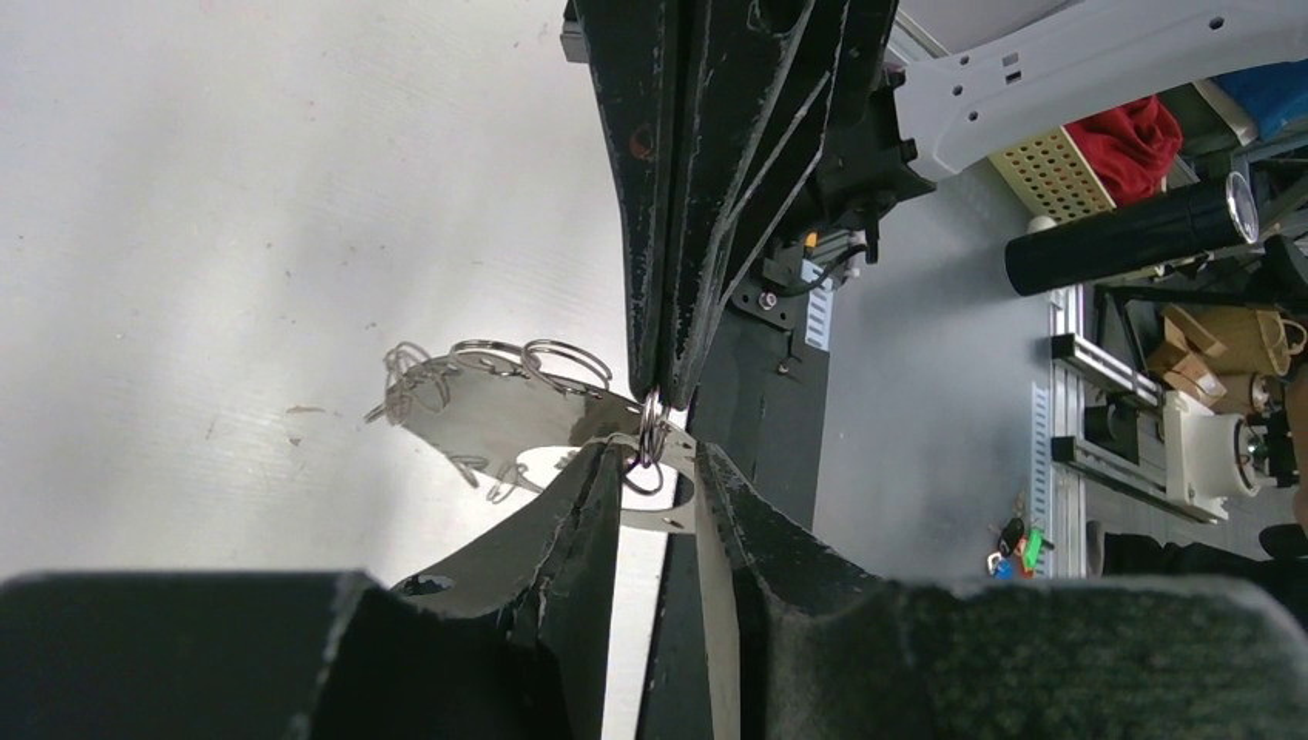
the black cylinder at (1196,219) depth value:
61.9 centimetres
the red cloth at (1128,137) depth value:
78.1 centimetres
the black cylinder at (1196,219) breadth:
6.5 centimetres
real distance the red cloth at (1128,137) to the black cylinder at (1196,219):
21.7 centimetres
